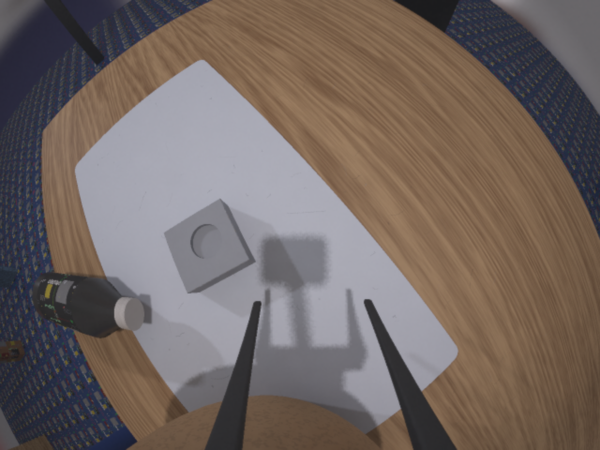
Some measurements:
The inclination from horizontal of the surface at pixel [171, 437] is 88 degrees.
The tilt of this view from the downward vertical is 13 degrees.
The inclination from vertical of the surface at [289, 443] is 2 degrees.
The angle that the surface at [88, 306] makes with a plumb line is 59 degrees.
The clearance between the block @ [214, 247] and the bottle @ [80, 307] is 5 cm.
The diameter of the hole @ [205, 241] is 3 cm.
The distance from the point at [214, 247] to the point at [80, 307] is 14 cm.
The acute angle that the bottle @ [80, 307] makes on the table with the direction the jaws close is 2 degrees.
